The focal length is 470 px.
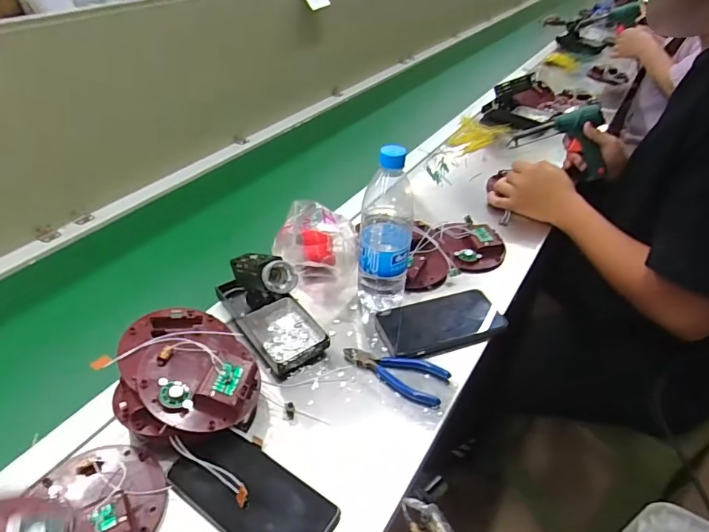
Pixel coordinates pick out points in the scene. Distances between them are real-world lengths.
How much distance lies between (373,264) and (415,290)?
0.384 feet

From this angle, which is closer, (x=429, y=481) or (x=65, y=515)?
(x=65, y=515)

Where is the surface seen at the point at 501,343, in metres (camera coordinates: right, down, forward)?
(0.349, 0.183, 1.114)

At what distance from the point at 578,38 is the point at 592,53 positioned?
79 millimetres

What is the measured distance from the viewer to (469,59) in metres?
1.58

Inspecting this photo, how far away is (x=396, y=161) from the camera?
53.2 centimetres

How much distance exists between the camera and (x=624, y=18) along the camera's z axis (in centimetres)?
138.2

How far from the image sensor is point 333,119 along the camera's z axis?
1.25m

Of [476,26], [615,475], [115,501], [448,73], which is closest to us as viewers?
[115,501]

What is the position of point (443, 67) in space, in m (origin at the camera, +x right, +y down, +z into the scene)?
(0.288, -0.643, 1.528)

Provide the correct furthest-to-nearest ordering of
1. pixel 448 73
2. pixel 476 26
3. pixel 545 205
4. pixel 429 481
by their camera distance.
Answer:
pixel 476 26, pixel 448 73, pixel 429 481, pixel 545 205

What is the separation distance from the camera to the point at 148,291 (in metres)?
0.67

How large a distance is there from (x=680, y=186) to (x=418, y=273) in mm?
355

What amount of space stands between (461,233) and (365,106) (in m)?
0.69

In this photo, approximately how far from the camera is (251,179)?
0.98 metres

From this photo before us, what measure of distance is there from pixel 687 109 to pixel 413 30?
52.25 inches

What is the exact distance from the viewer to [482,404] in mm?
1204

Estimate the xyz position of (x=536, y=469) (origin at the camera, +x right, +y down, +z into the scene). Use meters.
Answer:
(0.428, 0.478, 1.107)

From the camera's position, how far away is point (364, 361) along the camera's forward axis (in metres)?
0.57

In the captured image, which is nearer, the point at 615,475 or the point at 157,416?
the point at 157,416

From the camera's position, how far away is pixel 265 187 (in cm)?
98.2

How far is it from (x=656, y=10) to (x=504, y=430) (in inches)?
49.87

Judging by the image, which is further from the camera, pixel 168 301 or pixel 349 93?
pixel 349 93
